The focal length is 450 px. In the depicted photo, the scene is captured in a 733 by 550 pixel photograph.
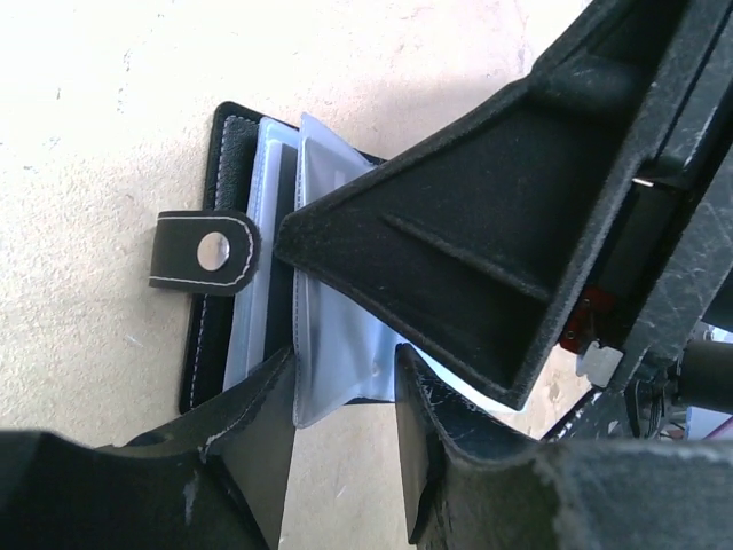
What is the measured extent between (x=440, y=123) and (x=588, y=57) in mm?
139

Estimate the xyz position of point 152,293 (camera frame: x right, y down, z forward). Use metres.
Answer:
(-0.067, 0.005, 0.136)

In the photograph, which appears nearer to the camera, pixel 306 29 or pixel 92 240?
pixel 92 240

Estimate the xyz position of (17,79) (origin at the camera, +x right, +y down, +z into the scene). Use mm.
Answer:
(-91, -51, 113)

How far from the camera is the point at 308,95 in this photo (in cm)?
16.8

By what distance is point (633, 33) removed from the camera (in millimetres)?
80

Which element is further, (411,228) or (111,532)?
(411,228)

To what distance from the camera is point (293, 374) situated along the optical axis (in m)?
0.128

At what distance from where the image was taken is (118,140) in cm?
12.8

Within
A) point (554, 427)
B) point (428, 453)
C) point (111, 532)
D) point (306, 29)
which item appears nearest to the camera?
point (111, 532)

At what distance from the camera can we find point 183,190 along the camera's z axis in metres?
0.141

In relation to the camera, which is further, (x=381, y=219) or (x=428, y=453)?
(x=381, y=219)

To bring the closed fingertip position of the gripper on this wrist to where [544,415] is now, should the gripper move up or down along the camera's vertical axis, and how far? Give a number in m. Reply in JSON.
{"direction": "down", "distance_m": 0.065}

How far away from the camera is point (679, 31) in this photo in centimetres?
6.9

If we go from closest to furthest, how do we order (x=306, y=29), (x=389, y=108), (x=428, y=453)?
(x=428, y=453) → (x=306, y=29) → (x=389, y=108)

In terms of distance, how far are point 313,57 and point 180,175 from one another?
70 millimetres

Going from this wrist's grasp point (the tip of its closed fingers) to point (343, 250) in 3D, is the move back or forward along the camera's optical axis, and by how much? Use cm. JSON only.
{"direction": "back", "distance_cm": 3.2}

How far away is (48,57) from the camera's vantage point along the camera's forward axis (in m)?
0.117

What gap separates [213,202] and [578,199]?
0.110 meters

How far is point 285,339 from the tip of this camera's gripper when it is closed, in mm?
27

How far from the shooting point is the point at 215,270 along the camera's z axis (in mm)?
119

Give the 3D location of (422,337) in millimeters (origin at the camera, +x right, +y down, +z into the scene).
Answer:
(11, 13, 103)

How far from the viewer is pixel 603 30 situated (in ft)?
0.259

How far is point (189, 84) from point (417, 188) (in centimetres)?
8.7

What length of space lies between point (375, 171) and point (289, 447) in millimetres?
75

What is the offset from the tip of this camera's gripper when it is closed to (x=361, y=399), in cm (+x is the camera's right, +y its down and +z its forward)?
(0.4, 2.5, 3.8)

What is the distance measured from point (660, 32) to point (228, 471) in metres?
0.104
